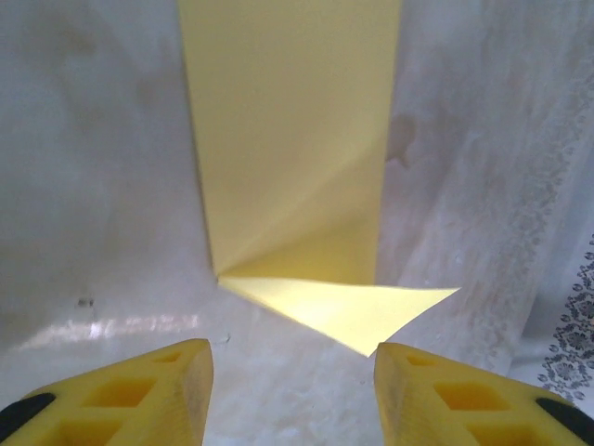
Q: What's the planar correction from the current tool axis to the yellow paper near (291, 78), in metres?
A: left: 0.001 metres, up: 0.062 metres
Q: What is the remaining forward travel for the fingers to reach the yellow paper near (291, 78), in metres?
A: 0.072 metres
